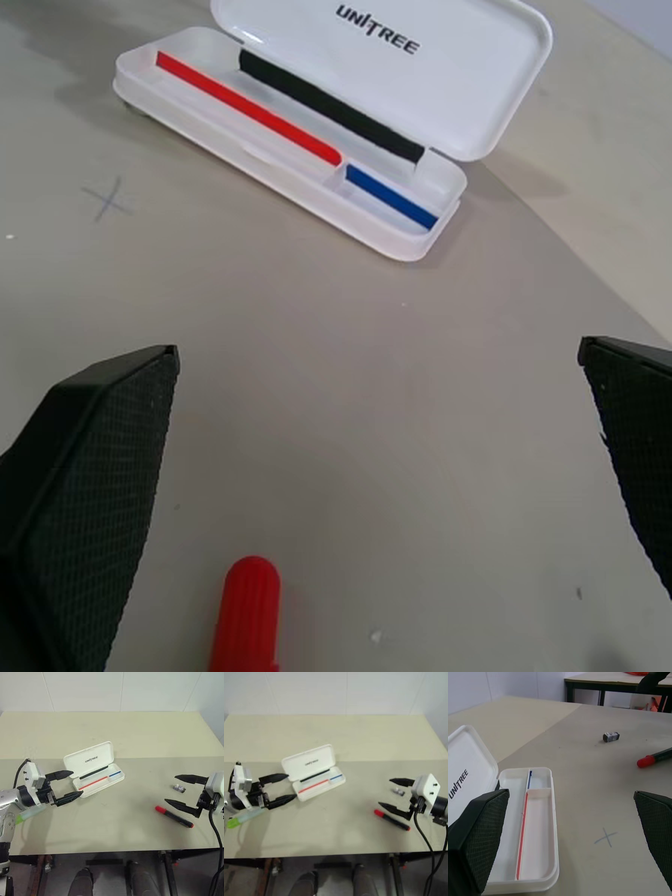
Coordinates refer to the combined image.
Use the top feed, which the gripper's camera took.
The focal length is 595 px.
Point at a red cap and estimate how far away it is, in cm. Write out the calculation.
Position in the image: (248, 615)
Edge pixels: (217, 613), (277, 614)
Apparent span = sqrt((277 - 217)^2 + (614 - 613)^2) = 60 px
True span: about 1.6 cm
Depth = focal length * true span / apparent span = 595 * 1.6 / 60 = 15.9 cm
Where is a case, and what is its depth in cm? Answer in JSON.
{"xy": [329, 87], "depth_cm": 32.4}
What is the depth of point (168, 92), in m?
0.30
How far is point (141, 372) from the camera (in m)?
0.09
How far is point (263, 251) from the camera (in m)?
0.27
